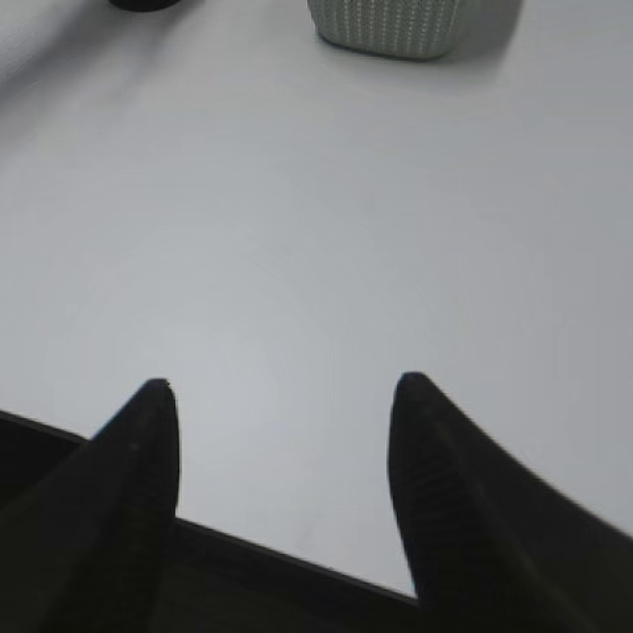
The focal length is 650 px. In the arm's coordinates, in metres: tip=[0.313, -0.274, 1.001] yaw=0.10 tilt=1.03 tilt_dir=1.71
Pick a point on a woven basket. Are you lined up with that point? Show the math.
Woven basket: at (414, 29)
Where the gripper would land if it went straight down: (315, 612)
Error right in the picture ≈ 0.093 m
Error up in the picture ≈ 0.392 m
Picture right, in the arm's axes = (cos(yaw), sin(yaw)) = (cos(0.10), sin(0.10)) = (0.995, 0.100)
Picture up, in the arm's axes = (-sin(yaw), cos(yaw)) = (-0.100, 0.995)
Move = error right * picture right + error up * picture up = 0.093 * (0.995, 0.100) + 0.392 * (-0.100, 0.995) = (0.053, 0.399) m
Target = tip + move = (0.313, -0.274) + (0.053, 0.399) = (0.366, 0.125) m
Length of the move = sqrt(0.053^2 + 0.399^2) = 0.403 m
Lined up (within 0.02 m)? 0.403 >= 0.02, so no
